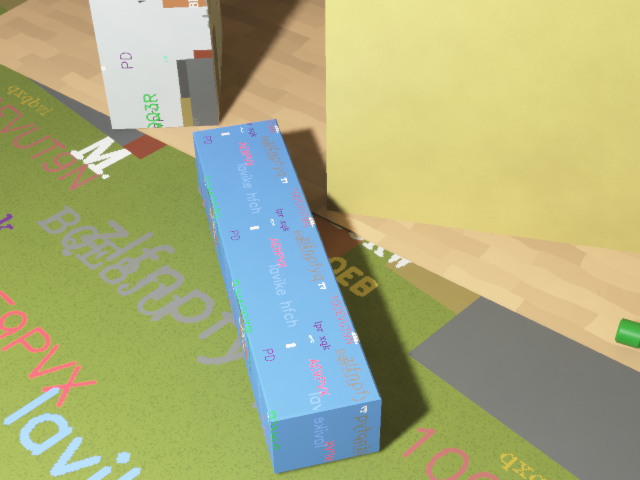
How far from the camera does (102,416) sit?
437 mm

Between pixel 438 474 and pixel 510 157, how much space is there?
0.16m

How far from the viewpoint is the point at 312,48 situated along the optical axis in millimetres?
645

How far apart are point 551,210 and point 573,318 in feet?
0.19

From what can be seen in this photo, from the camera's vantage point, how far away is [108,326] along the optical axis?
0.47 meters

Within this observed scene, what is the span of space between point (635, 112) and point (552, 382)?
0.12 m

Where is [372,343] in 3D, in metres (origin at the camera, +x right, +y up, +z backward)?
(0.024, -0.047, -0.466)

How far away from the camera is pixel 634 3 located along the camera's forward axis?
41.9 centimetres

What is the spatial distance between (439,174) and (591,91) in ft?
0.28

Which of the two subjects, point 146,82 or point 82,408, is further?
point 146,82

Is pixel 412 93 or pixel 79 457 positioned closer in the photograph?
pixel 79 457

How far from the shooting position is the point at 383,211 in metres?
0.52

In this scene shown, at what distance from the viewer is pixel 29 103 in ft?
1.99

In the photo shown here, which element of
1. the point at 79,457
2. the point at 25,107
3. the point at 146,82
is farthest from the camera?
the point at 25,107

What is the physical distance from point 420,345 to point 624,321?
3.56 inches

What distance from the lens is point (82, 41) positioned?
0.65 m

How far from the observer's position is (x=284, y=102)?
1.976ft

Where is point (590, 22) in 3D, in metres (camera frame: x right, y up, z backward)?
(0.112, 0.090, -0.429)

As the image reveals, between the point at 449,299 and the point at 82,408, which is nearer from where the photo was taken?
the point at 82,408

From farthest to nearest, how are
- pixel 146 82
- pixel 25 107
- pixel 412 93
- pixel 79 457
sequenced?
pixel 25 107 → pixel 146 82 → pixel 412 93 → pixel 79 457

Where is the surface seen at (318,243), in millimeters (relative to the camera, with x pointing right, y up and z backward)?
(-1, -2, -461)

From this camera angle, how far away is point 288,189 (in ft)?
1.60

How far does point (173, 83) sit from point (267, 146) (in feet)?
0.28
